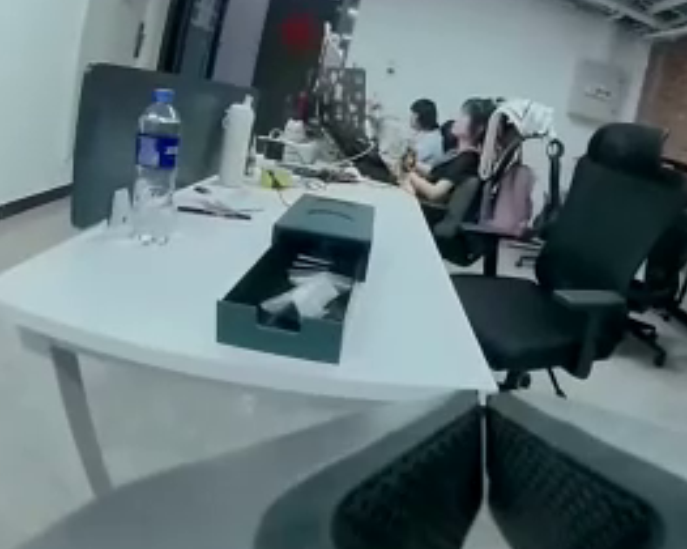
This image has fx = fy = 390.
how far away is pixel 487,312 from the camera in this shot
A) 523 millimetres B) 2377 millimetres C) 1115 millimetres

C) 1115 millimetres

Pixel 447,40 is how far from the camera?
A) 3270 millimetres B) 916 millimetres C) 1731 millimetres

A) 3270 millimetres

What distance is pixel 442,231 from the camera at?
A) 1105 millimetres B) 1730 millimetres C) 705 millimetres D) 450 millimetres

B) 1730 millimetres

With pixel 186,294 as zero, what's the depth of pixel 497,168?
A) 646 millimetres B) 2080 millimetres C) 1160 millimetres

C) 1160 millimetres

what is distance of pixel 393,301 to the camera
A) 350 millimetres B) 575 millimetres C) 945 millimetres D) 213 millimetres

B) 575 millimetres

